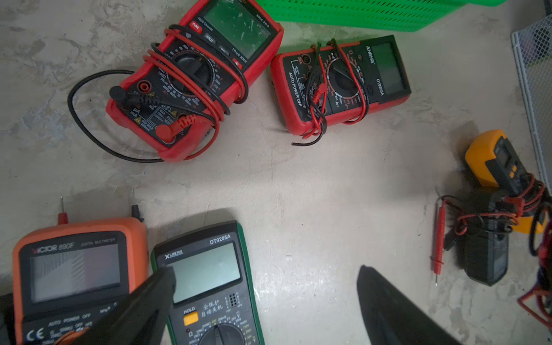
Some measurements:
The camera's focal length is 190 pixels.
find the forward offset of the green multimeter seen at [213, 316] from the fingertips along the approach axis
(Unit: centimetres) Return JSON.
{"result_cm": 3.8}
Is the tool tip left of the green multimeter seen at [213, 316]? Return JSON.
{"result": false}
